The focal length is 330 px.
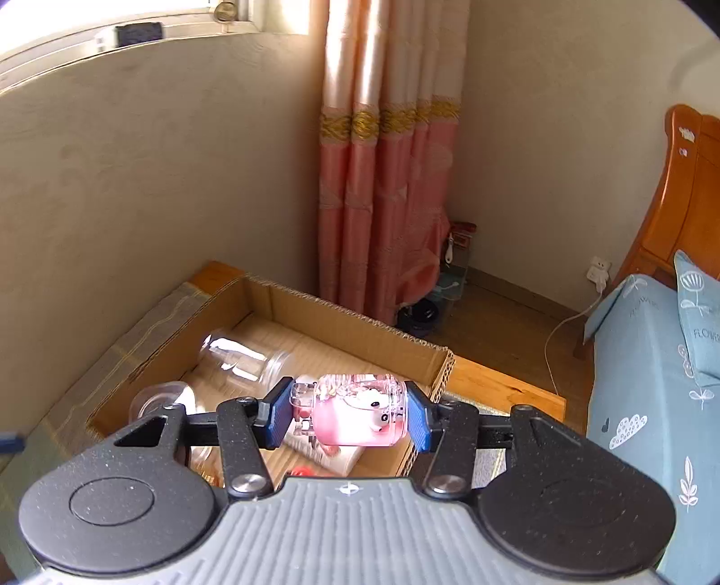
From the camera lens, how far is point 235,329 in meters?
0.386

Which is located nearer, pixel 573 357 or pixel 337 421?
pixel 337 421

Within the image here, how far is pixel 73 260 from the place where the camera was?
28.4 cm

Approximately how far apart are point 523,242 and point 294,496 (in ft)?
4.333

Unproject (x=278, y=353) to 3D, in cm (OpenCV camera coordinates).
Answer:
(-6.6, 4.0, 30.3)

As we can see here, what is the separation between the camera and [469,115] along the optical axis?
0.958 meters

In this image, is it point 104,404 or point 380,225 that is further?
point 380,225

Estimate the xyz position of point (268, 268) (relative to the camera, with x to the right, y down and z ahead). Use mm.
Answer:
(-169, -83, 676)

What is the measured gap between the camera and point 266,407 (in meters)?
0.102

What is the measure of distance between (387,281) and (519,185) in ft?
2.125

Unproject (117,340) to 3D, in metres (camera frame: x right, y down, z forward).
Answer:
(-0.322, 0.043, 0.381)

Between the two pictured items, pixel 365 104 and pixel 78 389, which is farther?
pixel 365 104

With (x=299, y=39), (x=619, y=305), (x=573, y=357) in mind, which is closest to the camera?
(x=299, y=39)

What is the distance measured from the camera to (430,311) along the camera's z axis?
3.626 ft

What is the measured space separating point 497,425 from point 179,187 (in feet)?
1.509

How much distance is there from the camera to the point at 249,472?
6.1cm

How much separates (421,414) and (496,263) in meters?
1.313

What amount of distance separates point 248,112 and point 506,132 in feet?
2.934

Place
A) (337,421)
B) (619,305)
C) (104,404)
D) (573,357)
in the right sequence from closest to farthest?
1. (337,421)
2. (104,404)
3. (619,305)
4. (573,357)

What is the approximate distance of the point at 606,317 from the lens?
35.25 inches

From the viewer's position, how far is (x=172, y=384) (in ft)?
0.902

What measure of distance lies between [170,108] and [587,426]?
114.6 cm

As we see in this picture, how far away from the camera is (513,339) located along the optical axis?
45.45 inches
